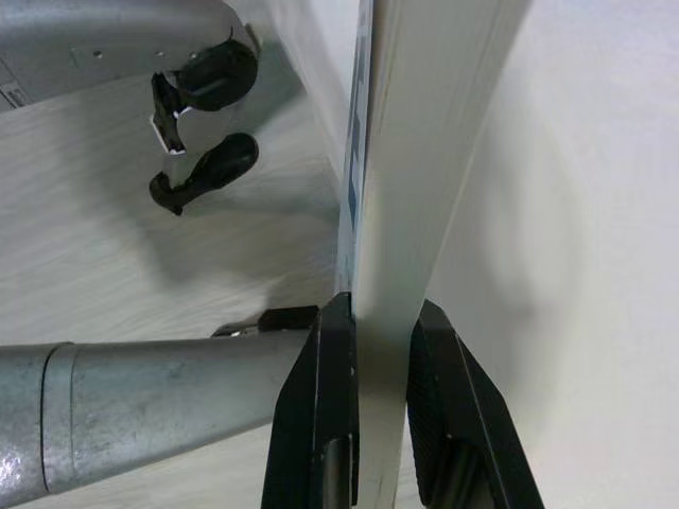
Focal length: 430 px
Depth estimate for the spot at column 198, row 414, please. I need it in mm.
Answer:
260 millimeters
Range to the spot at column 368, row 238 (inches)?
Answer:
2.9 inches
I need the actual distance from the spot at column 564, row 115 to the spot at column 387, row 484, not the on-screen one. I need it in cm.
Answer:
17.9 centimeters
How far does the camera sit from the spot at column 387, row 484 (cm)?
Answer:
11.3 centimeters
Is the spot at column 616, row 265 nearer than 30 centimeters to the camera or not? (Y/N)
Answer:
Y
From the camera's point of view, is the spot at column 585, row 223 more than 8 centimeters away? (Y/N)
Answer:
Y
